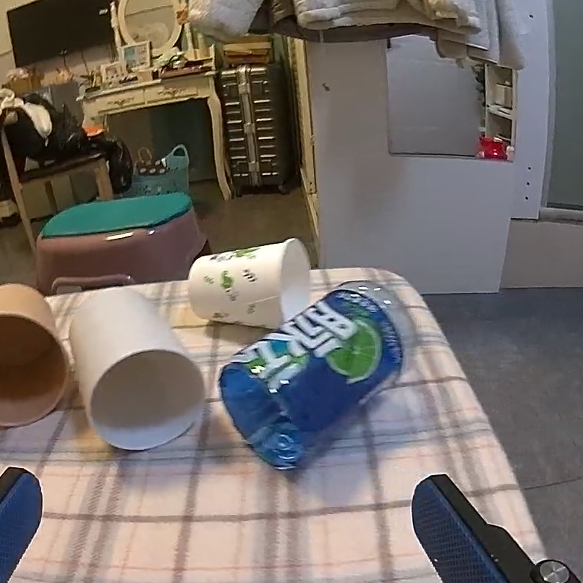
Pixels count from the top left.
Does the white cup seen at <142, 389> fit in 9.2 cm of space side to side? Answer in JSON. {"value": true}
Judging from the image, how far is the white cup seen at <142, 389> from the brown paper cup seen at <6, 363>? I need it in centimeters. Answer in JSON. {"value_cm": 16.5}
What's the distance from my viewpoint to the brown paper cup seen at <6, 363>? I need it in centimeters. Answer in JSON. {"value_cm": 34.9}
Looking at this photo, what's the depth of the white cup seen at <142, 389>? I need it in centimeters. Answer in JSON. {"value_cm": 26.3}
